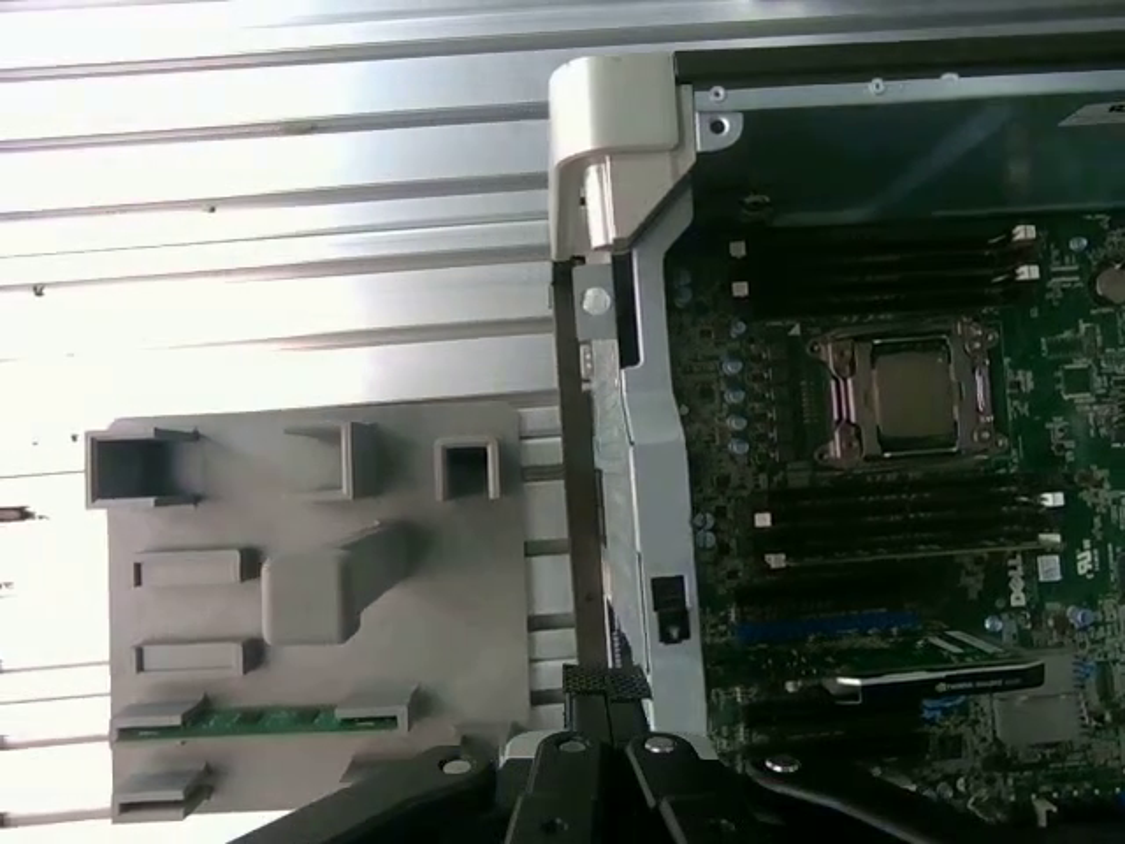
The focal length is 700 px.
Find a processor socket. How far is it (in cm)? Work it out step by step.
Pixel: (907, 382)
Opposite edges: (831, 400), (990, 387)
Span in pixels = √((990 − 831)² + (400 − 387)²) = 160 px
True span ≈ 8.4 cm
Distance from the camera = focal length × true span ÷ span in pixels = 700 × 8.4 ÷ 160 = 36.8 cm
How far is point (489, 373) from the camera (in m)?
0.38
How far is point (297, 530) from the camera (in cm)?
36.3
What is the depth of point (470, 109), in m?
0.38
